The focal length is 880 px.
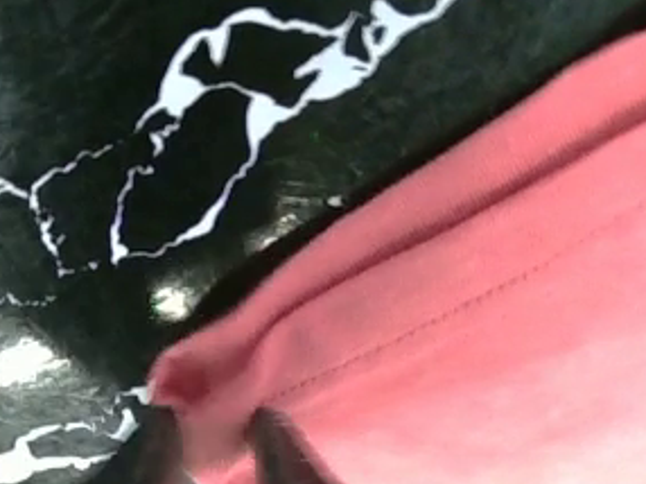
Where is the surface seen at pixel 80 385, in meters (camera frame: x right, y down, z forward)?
(-0.040, 0.023, 0.139)

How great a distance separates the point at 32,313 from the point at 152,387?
0.079ft

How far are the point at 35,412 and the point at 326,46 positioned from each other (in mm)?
75

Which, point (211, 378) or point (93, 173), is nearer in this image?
point (93, 173)

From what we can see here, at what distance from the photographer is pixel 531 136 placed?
13.3 cm

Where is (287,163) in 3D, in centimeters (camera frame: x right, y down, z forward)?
(-0.5, -1.1, 12.8)

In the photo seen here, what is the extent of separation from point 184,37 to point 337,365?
6.0 cm

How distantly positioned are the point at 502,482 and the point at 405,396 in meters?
0.035

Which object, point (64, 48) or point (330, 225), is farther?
point (330, 225)

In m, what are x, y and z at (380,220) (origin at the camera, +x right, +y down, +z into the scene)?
(0.008, -0.003, 0.135)

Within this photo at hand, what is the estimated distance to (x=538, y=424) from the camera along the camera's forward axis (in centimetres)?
16.5

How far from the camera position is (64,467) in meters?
0.147

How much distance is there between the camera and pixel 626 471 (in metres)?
0.180

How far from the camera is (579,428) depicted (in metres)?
0.168

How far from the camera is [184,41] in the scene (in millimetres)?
116

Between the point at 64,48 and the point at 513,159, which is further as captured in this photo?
the point at 513,159

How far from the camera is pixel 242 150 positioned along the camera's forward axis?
0.412ft

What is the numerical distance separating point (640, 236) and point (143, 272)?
78 mm

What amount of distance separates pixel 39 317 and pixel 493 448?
88 millimetres

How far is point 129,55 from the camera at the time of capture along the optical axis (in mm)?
115

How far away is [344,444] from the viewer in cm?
16.0
